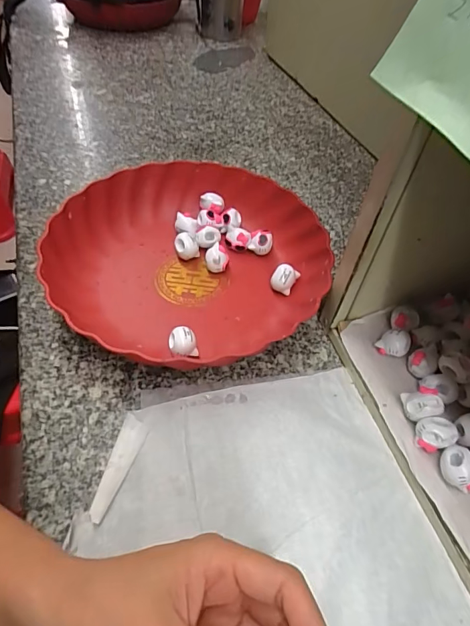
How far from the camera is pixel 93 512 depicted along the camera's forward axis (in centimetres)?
25.7

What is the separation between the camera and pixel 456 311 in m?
0.336

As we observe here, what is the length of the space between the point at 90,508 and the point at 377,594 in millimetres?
179

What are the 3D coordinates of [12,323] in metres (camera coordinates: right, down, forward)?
(-0.343, 0.016, 0.636)

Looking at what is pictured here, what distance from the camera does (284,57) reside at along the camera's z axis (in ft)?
2.724

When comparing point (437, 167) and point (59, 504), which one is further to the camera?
point (59, 504)

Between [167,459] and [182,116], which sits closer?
[167,459]

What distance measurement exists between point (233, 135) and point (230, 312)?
326mm

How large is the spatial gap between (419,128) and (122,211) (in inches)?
11.91

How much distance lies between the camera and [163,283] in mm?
385

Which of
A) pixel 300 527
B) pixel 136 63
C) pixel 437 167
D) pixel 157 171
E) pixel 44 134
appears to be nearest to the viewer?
pixel 437 167

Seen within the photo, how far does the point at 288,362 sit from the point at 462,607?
0.612ft

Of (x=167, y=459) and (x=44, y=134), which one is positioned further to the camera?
(x=44, y=134)

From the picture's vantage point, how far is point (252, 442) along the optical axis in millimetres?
290

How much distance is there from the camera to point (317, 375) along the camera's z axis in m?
0.329

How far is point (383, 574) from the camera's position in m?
0.245

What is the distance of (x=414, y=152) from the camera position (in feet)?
0.731

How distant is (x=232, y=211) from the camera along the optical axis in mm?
426

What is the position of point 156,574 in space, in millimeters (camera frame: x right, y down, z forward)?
(-33, 111, 175)

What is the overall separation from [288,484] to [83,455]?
14.1 centimetres

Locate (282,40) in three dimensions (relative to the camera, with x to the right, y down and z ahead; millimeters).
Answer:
(93, -532, 806)

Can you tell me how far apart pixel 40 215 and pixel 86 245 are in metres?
0.096

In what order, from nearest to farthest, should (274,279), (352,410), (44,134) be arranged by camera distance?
(352,410) < (274,279) < (44,134)
